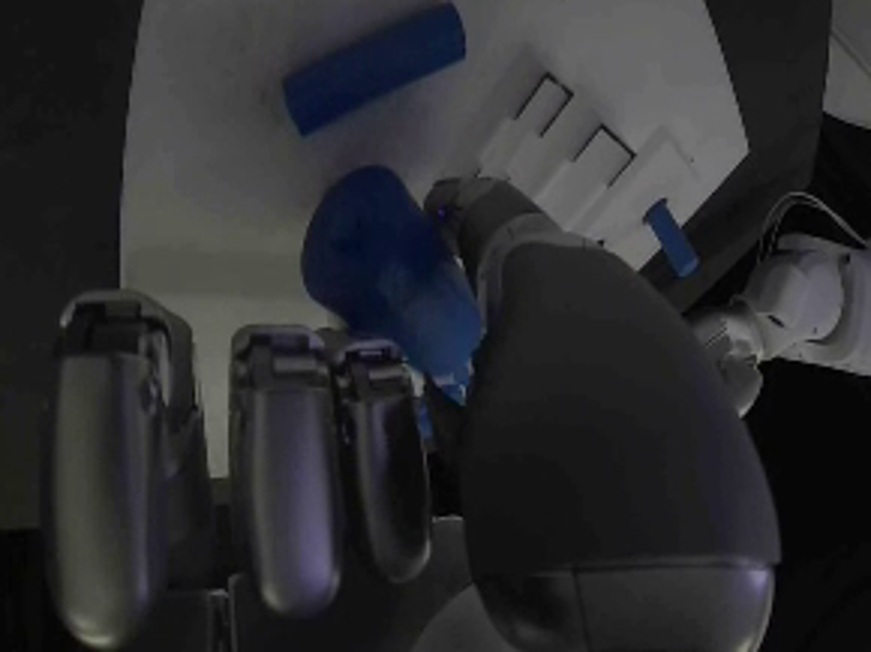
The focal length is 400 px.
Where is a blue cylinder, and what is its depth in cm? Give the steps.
Location: (367, 70)
Endpoints: (285, 109), (460, 23)
Size in pixels = √((460 - 285)² + (109 - 23)²) = 195 px
True size ≈ 5.2 cm
Depth = focal length × true size / size in pixels = 400 × 5.2 / 195 = 10.7 cm
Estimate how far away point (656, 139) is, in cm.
20.2
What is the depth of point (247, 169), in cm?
12.0
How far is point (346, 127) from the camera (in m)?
0.126
